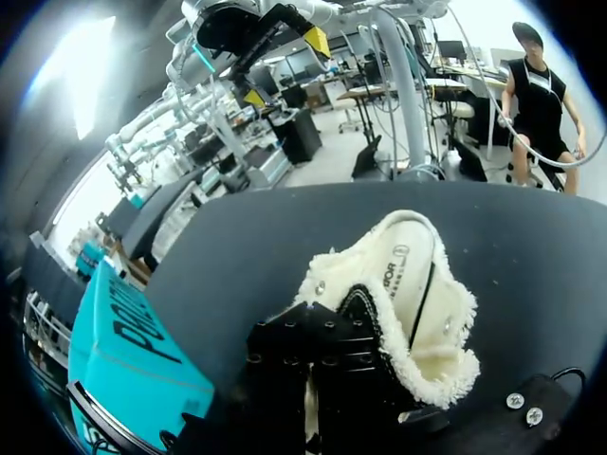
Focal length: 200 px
Question: How far would I have to move to get from point (200,150) to point (285,81) in a straight line, in metres? Roughly is fine. Answer in JSON.
Answer: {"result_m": 2.4}

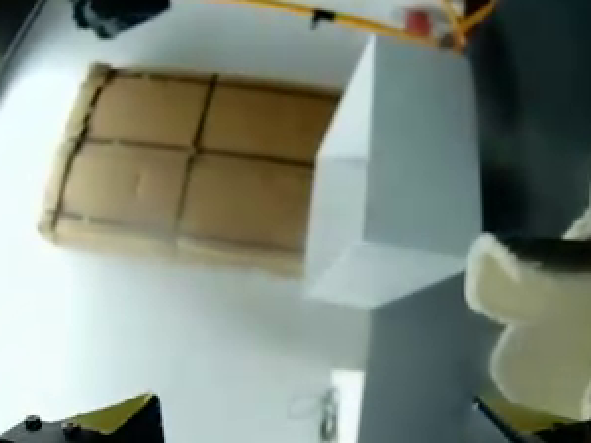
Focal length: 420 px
Question: How far would I have to move to get from point (230,410) to point (103,220) in a straight line, in metres? Roughly is fine. Answer in JSON.
Answer: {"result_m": 0.9}

